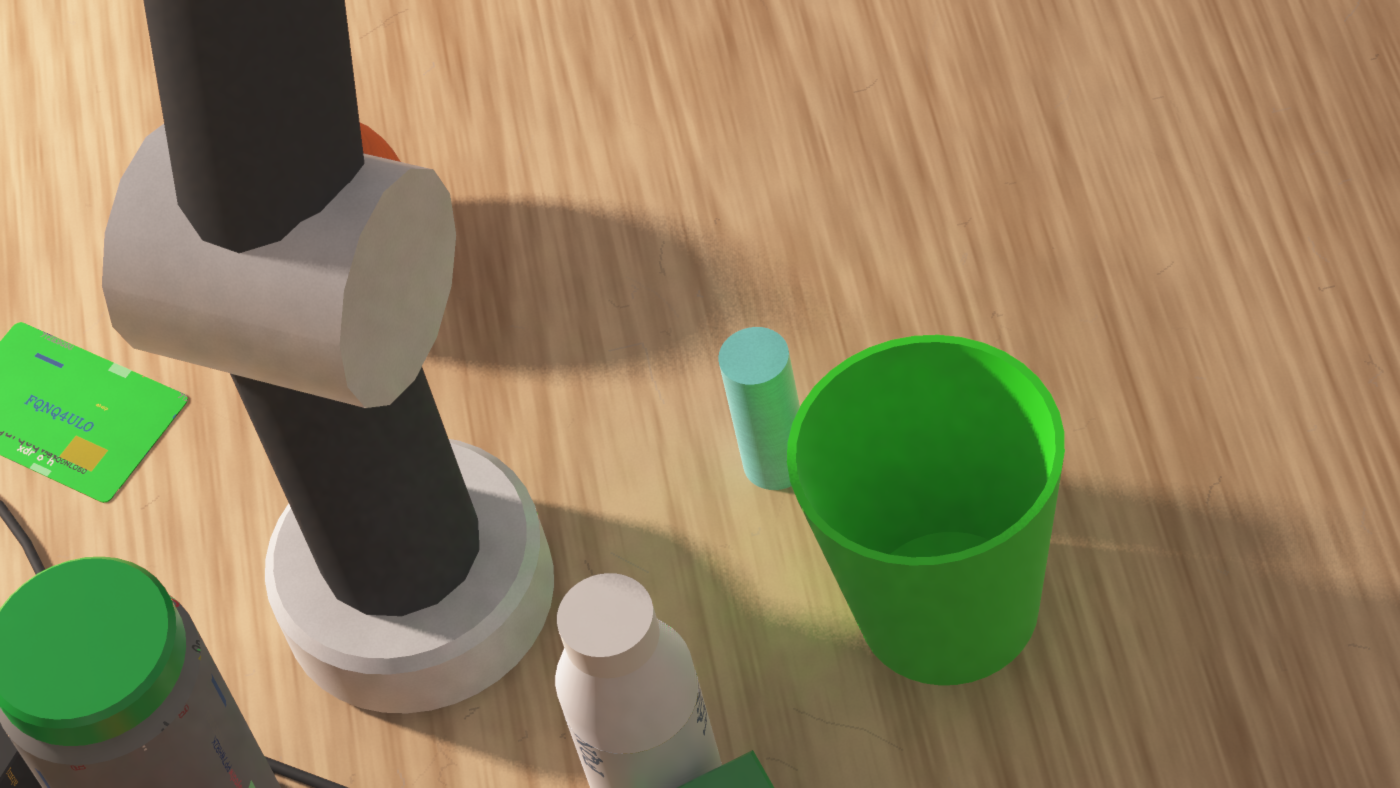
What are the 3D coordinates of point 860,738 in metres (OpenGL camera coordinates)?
(0.054, -0.117, -1.050)

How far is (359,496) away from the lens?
1004 mm

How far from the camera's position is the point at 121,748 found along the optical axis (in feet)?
3.094

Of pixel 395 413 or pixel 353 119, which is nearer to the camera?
pixel 353 119

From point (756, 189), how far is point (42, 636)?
367 mm

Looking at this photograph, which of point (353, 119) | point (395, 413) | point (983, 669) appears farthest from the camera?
point (983, 669)

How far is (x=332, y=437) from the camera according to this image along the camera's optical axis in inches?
38.43

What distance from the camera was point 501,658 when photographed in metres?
1.073

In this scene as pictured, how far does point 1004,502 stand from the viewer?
3.486 feet

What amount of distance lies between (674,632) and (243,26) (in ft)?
0.806

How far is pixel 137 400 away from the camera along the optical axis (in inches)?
46.37

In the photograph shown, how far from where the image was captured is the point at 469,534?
3.487 ft

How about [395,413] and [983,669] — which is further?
[983,669]

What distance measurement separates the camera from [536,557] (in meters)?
1.074

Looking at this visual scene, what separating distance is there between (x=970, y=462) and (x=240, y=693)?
0.271 m

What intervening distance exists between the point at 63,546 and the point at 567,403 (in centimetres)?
19.3

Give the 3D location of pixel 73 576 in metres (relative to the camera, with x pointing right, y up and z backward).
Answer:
(-0.194, -0.057, -0.960)
